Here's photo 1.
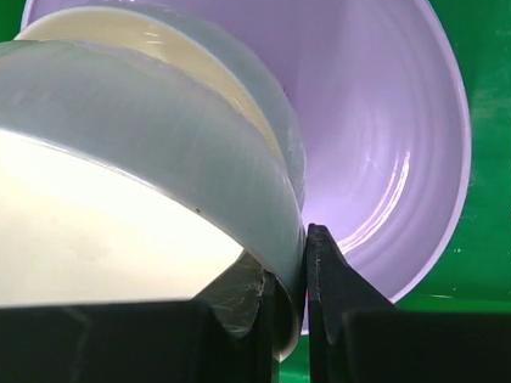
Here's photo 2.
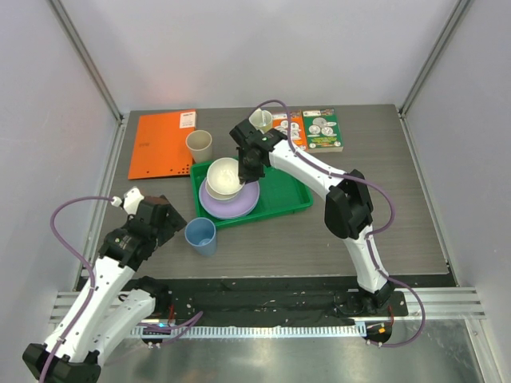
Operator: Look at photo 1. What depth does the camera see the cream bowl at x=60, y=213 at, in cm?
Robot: Approx. 16.1 centimetres.
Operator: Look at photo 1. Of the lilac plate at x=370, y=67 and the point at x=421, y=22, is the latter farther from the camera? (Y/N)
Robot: N.
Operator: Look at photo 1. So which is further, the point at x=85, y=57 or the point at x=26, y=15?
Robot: The point at x=26, y=15.
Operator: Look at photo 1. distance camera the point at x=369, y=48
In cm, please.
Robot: Approx. 18.2 centimetres.
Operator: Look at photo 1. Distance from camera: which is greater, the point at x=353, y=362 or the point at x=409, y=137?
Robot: The point at x=409, y=137.
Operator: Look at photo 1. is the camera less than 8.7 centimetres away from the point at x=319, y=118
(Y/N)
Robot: N.
